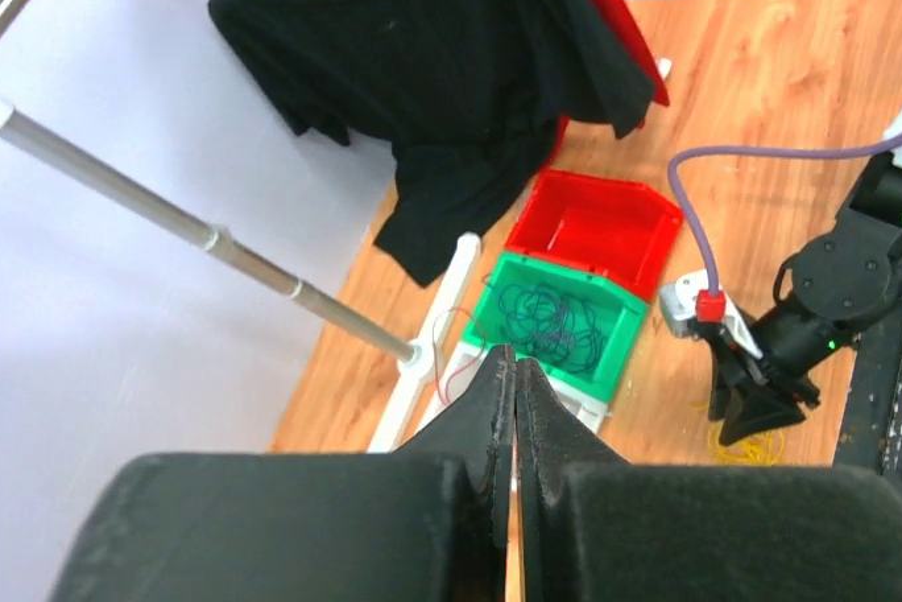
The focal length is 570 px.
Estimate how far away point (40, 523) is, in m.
0.61
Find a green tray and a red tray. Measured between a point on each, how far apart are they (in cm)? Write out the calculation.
Green tray: pixel (521, 272), depth ≈ 70.1 cm
Red tray: pixel (599, 225), depth ≈ 73.9 cm
Offset in the image plane ≈ 11.9 cm
Depth offset = 73.9 - 70.1 = 3.8 cm
Total distance = sqrt(offset in the image plane^2 + depth offset^2) = sqrt(11.9^2 + 3.8^2) = 12.5 cm
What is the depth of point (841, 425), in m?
0.54
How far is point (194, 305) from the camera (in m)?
0.71
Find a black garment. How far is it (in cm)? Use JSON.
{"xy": [443, 60], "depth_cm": 61.5}
